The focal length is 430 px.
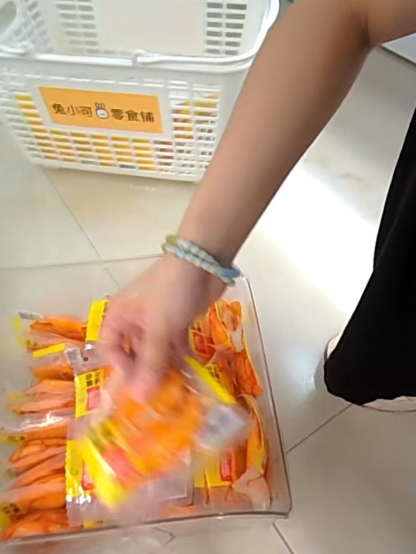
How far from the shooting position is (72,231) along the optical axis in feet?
2.224

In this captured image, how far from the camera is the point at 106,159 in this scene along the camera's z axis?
27.05 inches

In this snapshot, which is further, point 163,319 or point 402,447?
point 402,447

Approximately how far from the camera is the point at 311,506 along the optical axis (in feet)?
1.493

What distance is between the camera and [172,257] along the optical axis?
0.299 m

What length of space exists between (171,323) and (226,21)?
2.048 ft

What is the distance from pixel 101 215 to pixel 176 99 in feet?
0.763

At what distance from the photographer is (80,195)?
71.5 centimetres

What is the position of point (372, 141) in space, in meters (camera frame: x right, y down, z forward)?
(0.256, -0.211, 0.668)

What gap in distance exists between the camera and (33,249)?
0.658 metres

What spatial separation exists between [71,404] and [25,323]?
117 mm

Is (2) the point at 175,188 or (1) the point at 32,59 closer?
(1) the point at 32,59

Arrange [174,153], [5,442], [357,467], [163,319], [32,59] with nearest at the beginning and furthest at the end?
[163,319] < [5,442] < [357,467] < [32,59] < [174,153]

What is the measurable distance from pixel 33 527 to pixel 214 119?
1.652 ft

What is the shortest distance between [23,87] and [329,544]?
0.677 m

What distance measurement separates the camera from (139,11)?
74.0 centimetres

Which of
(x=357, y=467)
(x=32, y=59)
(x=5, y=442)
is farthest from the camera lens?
(x=32, y=59)

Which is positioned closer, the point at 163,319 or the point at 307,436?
the point at 163,319

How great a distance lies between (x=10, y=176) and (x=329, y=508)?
2.243 ft

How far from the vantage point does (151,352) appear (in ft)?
0.992

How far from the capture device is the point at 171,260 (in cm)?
30.0

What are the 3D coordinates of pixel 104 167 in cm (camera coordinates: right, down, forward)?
(-17.3, -18.3, 70.5)

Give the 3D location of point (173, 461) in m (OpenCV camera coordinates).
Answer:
(-0.023, 0.122, 0.288)
